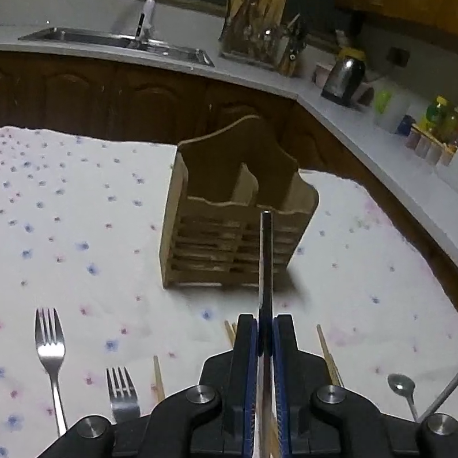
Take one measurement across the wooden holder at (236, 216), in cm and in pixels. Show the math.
Actual size ≈ 19.1 cm
Edge pixels: (238, 287), (240, 119)
Size in pixels = √((240 − 238)² + (287 − 119)²) = 168 px
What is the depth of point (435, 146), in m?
1.108
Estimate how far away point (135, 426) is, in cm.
6.7
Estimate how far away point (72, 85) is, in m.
1.086
